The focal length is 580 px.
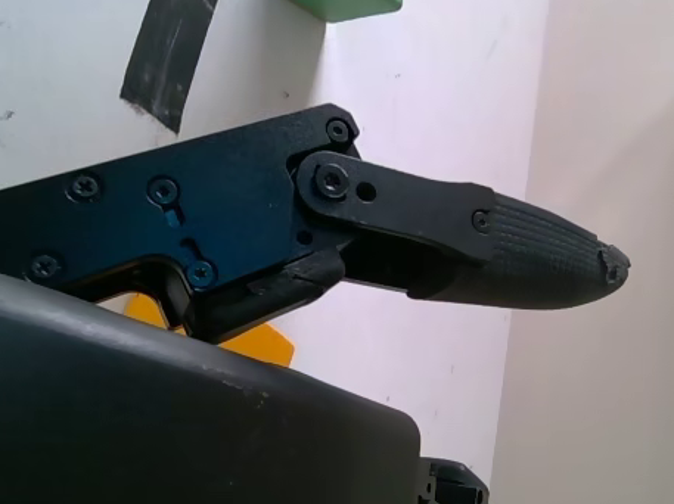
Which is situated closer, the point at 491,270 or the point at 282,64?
the point at 491,270

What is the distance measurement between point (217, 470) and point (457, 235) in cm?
5.1

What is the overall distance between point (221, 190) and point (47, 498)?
0.045 m

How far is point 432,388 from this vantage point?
43.8 cm

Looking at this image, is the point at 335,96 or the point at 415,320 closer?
the point at 335,96

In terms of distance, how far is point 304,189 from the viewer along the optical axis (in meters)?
0.088

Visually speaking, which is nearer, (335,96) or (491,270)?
(491,270)

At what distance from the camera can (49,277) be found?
7.5 centimetres

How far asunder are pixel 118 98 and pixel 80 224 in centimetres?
14.2

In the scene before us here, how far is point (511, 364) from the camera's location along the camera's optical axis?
0.643 m

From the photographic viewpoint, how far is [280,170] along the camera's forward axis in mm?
89

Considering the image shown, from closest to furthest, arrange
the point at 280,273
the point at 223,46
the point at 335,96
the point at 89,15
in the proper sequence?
the point at 280,273 < the point at 89,15 < the point at 223,46 < the point at 335,96

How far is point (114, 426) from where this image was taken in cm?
5.9

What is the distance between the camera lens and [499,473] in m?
0.612

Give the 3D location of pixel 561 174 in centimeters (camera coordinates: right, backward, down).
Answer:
(27.3, -69.3, -9.4)

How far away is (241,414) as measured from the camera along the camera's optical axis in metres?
0.067

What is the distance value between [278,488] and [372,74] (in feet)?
1.015

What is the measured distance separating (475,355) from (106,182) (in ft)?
1.567

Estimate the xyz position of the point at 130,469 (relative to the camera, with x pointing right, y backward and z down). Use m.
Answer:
(-0.021, -0.060, 0.022)

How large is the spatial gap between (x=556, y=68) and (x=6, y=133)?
70.6cm

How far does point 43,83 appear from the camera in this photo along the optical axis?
0.183 metres

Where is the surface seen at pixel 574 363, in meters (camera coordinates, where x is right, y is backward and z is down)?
(0.262, -0.619, 0.123)

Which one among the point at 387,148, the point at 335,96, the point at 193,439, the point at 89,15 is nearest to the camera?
the point at 193,439
